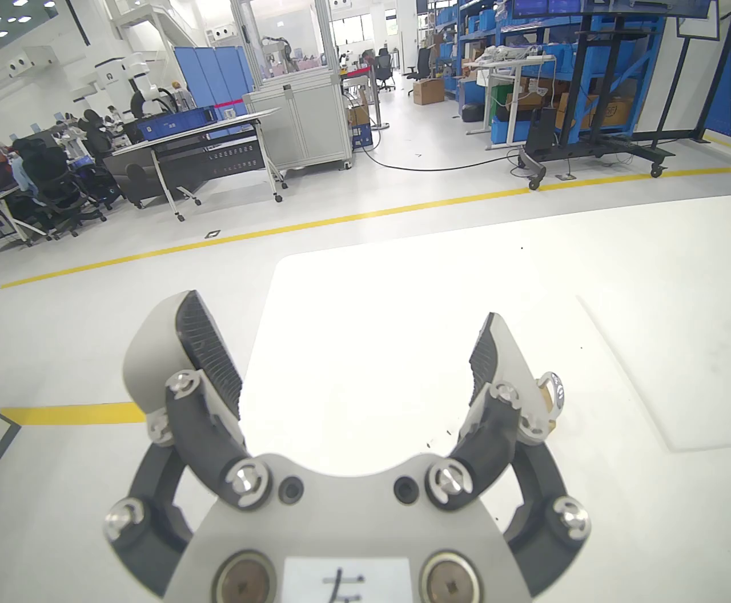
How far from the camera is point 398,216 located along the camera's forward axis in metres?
2.059

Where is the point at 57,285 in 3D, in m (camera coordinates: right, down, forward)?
(-2.593, -0.136, 2.205)

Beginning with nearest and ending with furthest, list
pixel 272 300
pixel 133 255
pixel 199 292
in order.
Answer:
pixel 272 300
pixel 199 292
pixel 133 255

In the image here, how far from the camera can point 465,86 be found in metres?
3.888

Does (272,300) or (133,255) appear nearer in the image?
(272,300)

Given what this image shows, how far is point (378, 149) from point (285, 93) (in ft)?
4.095

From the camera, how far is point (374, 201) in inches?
90.99

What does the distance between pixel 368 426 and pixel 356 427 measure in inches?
0.49

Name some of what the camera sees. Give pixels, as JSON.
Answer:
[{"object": "padlock", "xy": [553, 394]}, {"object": "thin white sheet", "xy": [657, 365]}]

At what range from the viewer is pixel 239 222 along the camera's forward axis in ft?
8.031

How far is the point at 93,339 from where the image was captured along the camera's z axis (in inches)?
63.18

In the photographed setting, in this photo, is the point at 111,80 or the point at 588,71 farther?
the point at 111,80

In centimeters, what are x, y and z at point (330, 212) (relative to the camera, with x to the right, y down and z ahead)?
(-20.6, -74.7, 229.2)

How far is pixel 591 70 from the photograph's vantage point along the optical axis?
1.962 metres

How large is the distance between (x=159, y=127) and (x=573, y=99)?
334.7 cm

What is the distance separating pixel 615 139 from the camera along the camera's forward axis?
2042mm

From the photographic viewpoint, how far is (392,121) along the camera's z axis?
4.302 meters

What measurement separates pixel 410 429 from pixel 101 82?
463.5 centimetres
